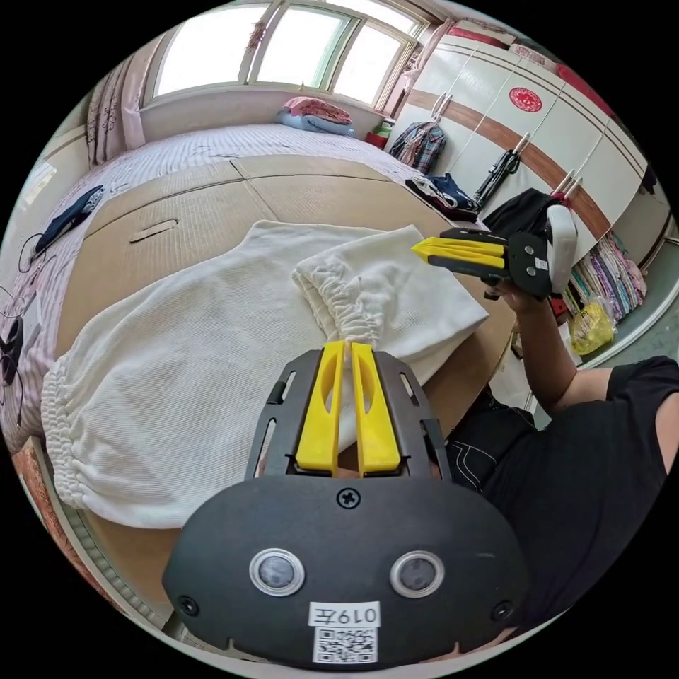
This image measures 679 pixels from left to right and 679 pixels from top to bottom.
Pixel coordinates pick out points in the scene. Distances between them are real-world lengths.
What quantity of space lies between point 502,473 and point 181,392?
537 mm

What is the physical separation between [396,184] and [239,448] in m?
1.31

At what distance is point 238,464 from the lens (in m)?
0.20

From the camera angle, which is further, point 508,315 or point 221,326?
point 508,315

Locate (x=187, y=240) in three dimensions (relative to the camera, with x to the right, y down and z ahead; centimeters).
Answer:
(-34.8, -23.3, 33.0)

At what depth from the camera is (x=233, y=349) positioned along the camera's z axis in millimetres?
260

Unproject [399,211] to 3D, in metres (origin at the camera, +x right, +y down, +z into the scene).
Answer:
(0.229, -0.530, 0.675)

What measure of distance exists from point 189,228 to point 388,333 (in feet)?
1.70

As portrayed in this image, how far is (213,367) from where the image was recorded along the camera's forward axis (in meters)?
0.24

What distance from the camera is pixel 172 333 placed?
9.15 inches

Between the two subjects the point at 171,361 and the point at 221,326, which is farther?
the point at 221,326

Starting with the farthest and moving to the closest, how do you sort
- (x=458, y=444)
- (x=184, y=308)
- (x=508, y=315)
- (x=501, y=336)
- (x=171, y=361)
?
1. (x=508, y=315)
2. (x=501, y=336)
3. (x=458, y=444)
4. (x=184, y=308)
5. (x=171, y=361)

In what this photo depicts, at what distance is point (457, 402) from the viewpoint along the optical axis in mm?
365

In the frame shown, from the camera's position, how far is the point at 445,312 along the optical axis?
1.448 ft

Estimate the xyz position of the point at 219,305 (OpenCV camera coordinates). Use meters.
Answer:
(-0.193, -0.062, 0.276)

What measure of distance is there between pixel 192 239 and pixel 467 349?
694 mm

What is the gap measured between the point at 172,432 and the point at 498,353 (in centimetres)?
74.6

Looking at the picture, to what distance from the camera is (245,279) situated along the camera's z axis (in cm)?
30.9

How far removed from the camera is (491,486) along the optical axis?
242 mm

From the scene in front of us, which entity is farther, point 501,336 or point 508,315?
point 508,315

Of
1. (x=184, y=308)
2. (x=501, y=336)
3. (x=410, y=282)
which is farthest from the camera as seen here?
(x=501, y=336)

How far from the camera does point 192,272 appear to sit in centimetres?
27.3

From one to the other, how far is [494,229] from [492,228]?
0.02m
